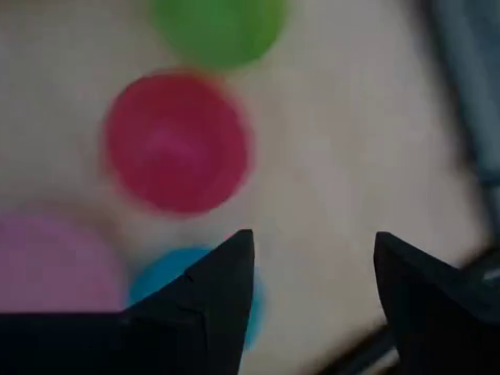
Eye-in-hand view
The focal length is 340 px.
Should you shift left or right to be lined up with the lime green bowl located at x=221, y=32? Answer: left
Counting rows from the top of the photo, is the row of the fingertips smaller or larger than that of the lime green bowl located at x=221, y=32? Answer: larger
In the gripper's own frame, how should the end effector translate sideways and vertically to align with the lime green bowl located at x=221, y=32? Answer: 65 mm to the left; 82 mm up
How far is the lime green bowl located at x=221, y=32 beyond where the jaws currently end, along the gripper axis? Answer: approx. 256 mm
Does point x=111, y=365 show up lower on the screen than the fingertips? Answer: yes
